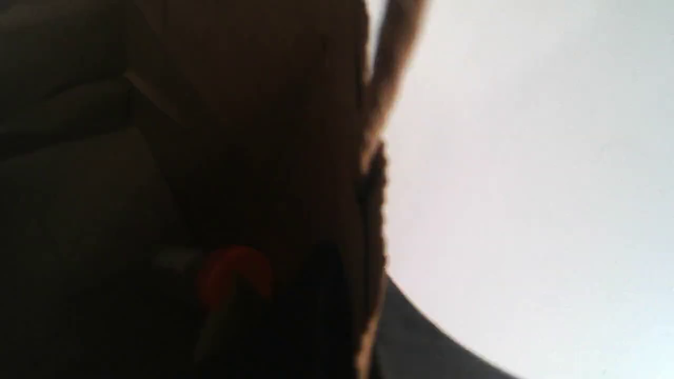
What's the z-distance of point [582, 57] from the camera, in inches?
That's 13.5 in.
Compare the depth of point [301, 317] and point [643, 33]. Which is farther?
Point [643, 33], I'd say.
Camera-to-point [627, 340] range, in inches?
It's roughly 11.7 in from the lens.
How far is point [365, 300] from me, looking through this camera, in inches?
Around 3.4 in.
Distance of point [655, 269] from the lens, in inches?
12.1 in.
